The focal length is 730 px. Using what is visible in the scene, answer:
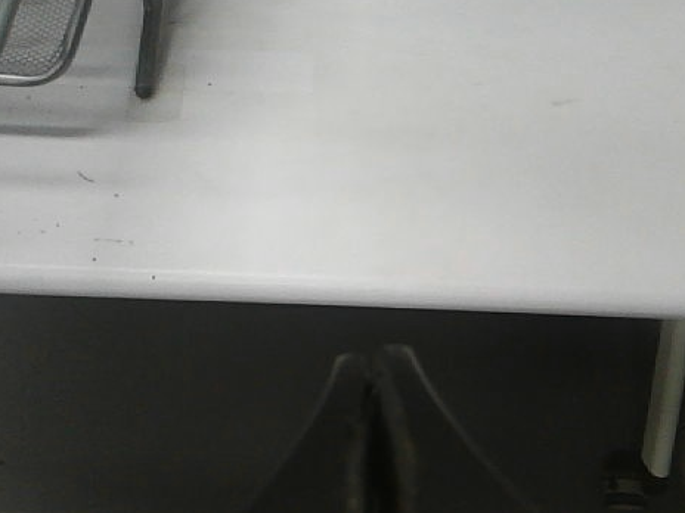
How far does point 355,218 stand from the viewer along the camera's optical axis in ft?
1.273

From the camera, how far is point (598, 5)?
451mm

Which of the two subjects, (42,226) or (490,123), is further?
(490,123)

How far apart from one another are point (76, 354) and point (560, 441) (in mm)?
677

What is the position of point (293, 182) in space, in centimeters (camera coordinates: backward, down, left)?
(-39.7, -4.1, 2.7)

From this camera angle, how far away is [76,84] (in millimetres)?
419

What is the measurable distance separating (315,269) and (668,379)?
0.479m

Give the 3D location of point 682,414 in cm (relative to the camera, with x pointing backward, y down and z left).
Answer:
(-80.8, 17.4, -37.5)

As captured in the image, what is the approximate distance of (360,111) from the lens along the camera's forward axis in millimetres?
416

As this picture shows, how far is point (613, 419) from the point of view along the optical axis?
977mm

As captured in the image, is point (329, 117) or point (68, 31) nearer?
point (68, 31)

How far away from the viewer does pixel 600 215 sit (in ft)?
1.282

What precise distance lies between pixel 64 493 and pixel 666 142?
988 millimetres

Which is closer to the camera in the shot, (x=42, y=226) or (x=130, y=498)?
(x=42, y=226)

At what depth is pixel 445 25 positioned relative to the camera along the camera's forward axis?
0.443m

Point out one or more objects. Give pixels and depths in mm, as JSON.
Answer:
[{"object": "table leg", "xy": [666, 389], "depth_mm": 725}]

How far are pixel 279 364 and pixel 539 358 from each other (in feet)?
1.089

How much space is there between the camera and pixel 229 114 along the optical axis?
0.413 m
